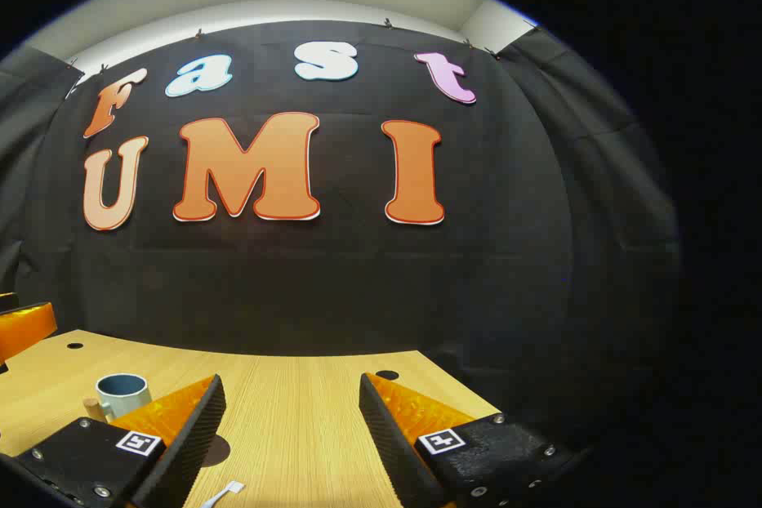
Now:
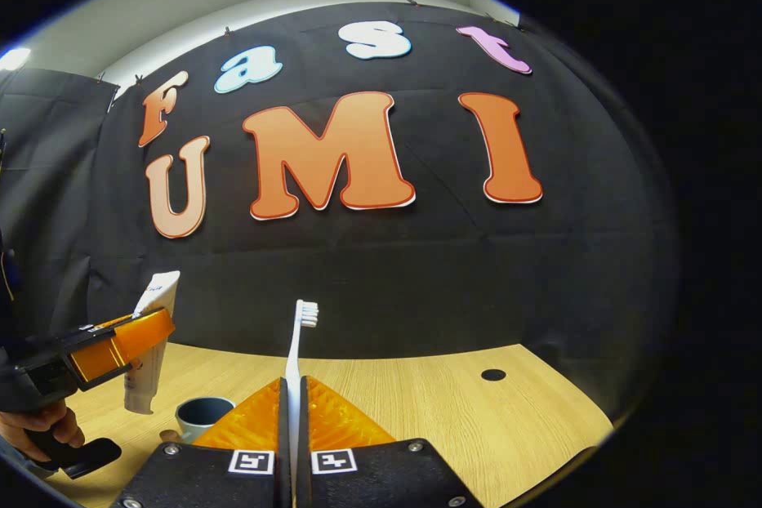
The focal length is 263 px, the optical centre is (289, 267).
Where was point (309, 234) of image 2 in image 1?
[223, 238]
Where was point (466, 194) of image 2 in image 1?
[369, 213]
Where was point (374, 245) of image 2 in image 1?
[278, 252]
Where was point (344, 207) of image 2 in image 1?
[255, 216]
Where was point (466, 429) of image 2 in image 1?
[357, 417]
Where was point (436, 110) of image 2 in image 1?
[357, 135]
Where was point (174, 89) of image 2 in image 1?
[130, 85]
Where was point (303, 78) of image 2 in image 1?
[246, 92]
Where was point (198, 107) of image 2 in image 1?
[146, 107]
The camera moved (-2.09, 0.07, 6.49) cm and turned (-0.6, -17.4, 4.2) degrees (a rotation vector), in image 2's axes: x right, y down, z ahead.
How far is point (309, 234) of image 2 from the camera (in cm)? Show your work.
In image 1: (223, 238)
Lens distortion: small
Corrected for the turn = (223, 238) rotated by (0.6, 17.4, -4.2) degrees = (302, 238)
Shift in x = 302 - 309 = -7 px, too small to triangulate
Depth by eye ~ 55.4 cm
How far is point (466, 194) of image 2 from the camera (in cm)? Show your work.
In image 1: (369, 213)
Lens distortion: too large to triangulate
Depth by eye ~ 41.1 cm
